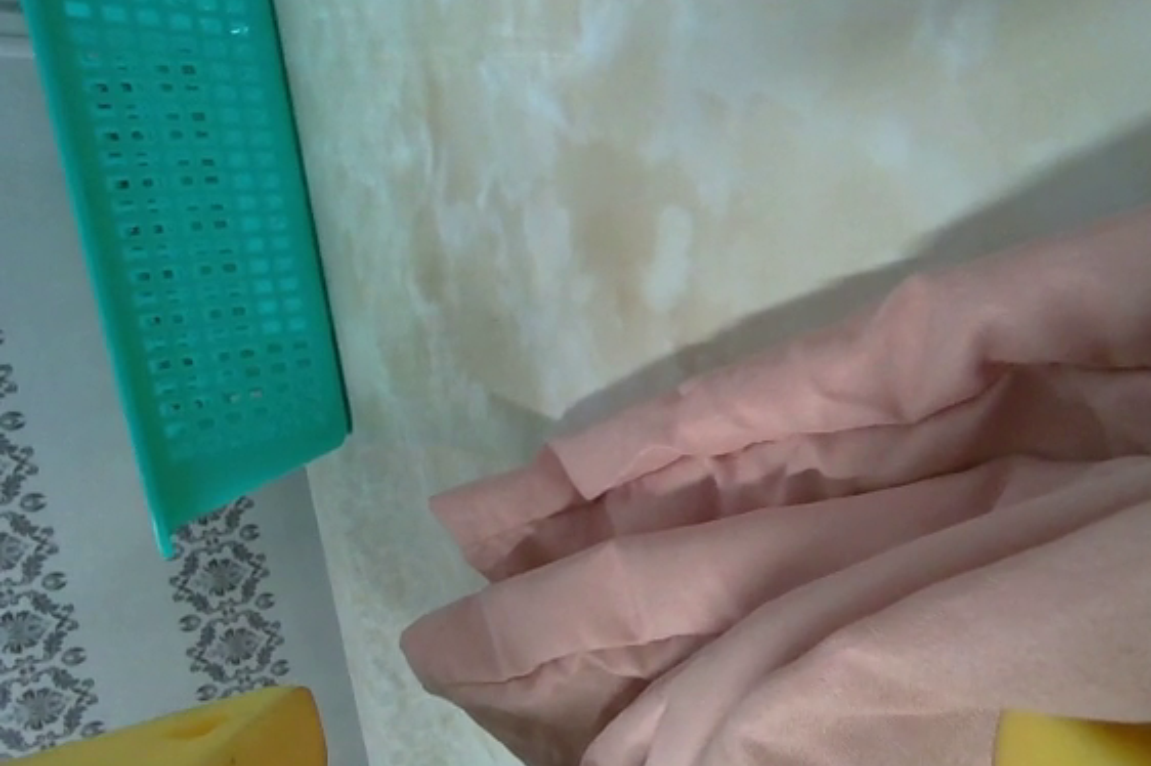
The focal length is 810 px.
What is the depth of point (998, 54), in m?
0.11
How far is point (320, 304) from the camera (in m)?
0.44
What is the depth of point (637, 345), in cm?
19.7
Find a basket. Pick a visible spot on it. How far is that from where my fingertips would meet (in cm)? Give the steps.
Where the fingertips would meet: at (661, 726), depth ≈ 9.3 cm
Basket: at (164, 230), depth ≈ 37.5 cm
Ahead = object depth - fingertip depth = 37.5 - 9.3 = 28.2 cm
Right of the fingertips ≈ -23.1 cm
Down from the fingertips ≈ -12.6 cm
Distance = √(ahead² + right² + down²) = √(28.2² + (-23.1)² + (-12.6)²) = 38.6 cm
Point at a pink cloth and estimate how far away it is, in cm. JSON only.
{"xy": [902, 619], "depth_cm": 10.0}
